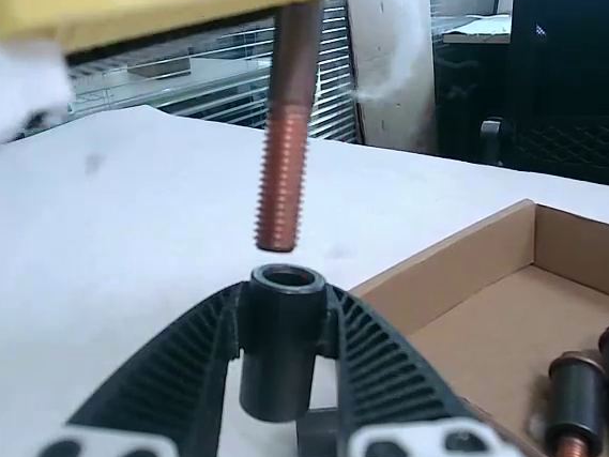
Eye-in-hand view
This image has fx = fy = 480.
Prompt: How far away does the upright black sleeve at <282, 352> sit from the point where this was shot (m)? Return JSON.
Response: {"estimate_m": 0.121}

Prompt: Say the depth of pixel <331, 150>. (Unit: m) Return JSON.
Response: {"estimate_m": 0.521}

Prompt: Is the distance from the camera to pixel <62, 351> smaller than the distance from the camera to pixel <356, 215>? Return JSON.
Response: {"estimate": true}

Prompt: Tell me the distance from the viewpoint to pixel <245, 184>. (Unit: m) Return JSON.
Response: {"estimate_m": 0.473}

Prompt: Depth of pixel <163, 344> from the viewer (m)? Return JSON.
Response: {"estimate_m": 0.102}

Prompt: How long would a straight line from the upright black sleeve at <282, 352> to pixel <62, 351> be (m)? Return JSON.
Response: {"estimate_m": 0.199}

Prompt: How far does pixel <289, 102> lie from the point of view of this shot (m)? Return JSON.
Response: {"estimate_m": 0.090}

